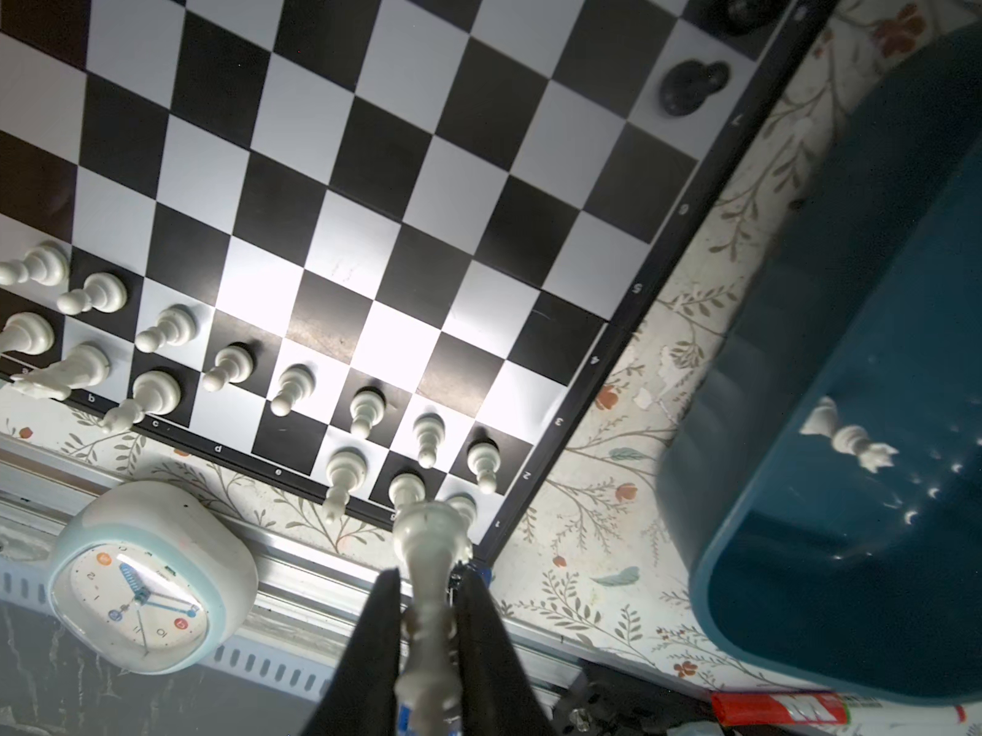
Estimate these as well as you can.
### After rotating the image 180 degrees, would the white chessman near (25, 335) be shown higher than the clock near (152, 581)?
No.

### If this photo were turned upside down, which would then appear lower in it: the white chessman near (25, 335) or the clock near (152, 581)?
The white chessman.

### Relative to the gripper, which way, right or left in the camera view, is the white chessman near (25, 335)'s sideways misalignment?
Left.

